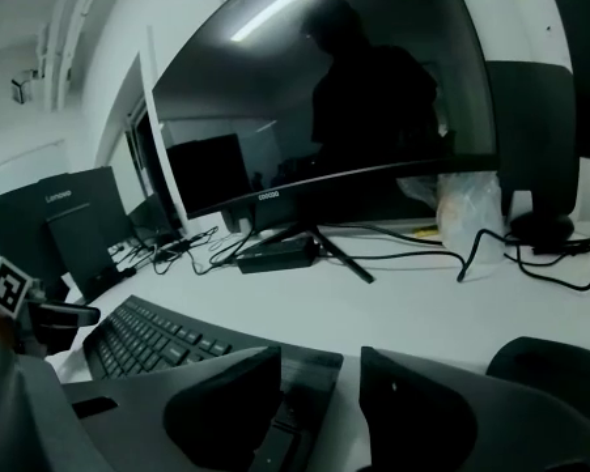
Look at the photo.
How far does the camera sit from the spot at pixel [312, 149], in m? Depth: 0.253 meters.
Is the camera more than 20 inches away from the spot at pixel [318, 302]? no
